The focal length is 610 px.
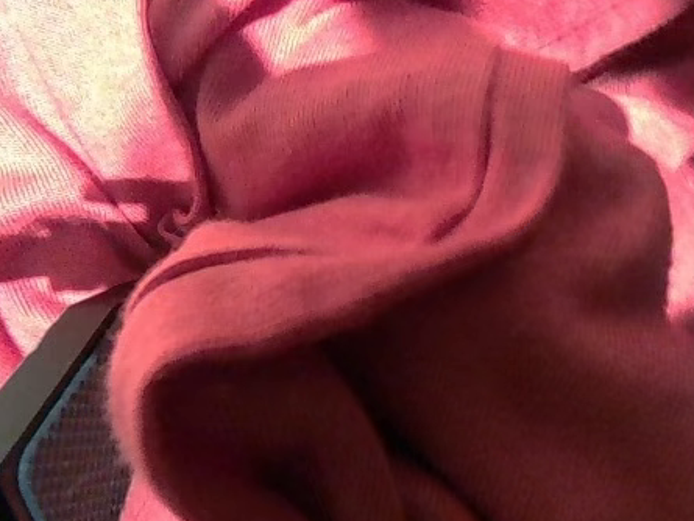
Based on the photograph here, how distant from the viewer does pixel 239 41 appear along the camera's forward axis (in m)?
0.097

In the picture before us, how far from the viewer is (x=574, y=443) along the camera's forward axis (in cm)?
6.8

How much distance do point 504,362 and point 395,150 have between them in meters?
0.031

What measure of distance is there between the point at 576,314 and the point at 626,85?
42 mm

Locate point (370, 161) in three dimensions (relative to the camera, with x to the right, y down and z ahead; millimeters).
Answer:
(3, -14, 83)

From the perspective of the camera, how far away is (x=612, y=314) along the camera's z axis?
7.1 centimetres

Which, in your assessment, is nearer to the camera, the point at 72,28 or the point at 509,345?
the point at 509,345

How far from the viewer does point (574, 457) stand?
68 mm

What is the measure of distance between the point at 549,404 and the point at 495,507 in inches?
0.53

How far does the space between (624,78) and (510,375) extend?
5.1 centimetres

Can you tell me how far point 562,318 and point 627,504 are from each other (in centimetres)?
2.2

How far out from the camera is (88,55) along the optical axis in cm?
10.5

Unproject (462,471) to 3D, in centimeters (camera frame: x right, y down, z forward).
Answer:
(1.4, 2.5, 7.2)

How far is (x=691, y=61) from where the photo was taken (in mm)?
89

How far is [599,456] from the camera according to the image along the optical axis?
0.222 feet

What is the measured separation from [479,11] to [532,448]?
0.214 ft

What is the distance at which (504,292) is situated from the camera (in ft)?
0.228

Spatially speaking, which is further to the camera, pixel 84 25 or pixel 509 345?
pixel 84 25

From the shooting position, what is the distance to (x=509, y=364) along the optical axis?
0.229 ft

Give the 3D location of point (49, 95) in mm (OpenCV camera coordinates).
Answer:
(-52, -29, 108)
